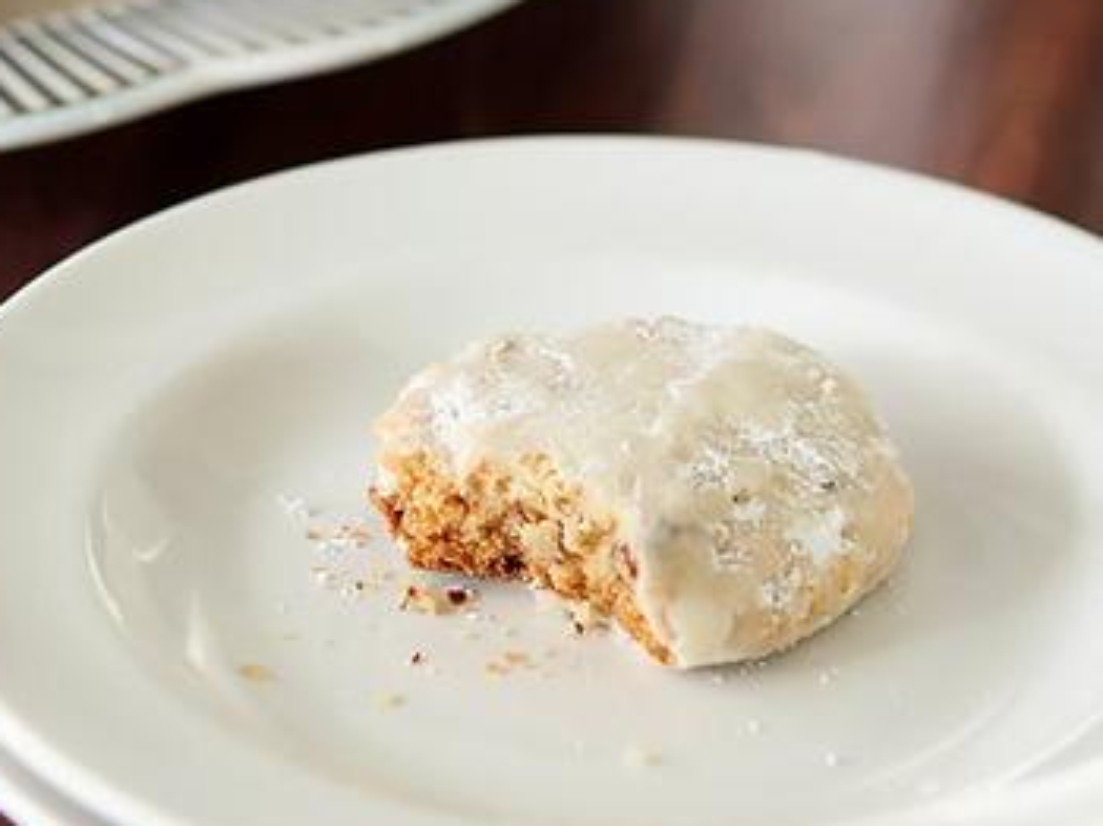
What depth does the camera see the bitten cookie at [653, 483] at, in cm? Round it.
It's 48 cm away.
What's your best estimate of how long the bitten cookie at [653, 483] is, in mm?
Around 60 mm, longest side.
